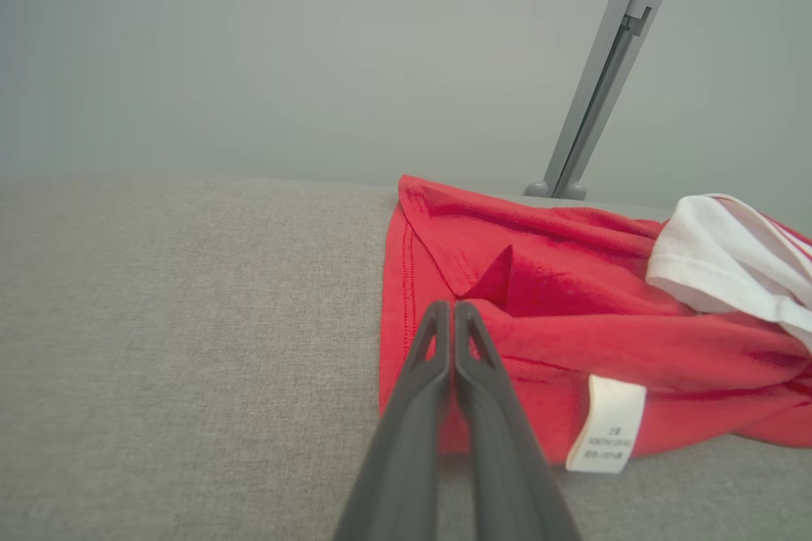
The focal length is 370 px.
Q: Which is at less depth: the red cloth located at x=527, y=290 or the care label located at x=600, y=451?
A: The care label
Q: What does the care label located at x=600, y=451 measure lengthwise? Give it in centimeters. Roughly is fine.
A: 3cm
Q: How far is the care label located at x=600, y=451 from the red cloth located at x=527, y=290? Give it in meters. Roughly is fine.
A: 0.07m
